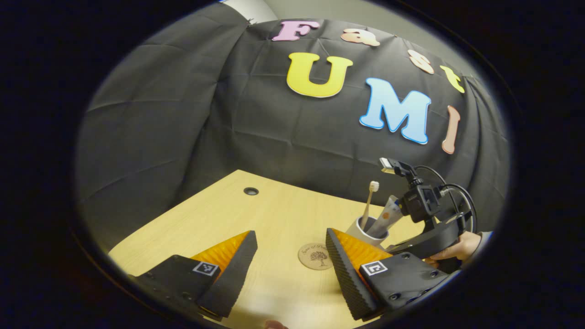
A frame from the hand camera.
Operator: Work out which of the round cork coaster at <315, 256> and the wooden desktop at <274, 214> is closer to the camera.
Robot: the round cork coaster
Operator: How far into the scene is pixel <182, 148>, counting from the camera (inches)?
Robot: 27.5 in
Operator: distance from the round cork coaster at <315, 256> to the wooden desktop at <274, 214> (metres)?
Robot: 0.205 m
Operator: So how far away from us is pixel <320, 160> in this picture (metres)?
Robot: 0.774 m
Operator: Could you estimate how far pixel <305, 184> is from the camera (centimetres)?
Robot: 81.2 cm
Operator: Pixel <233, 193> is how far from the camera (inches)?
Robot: 20.4 in
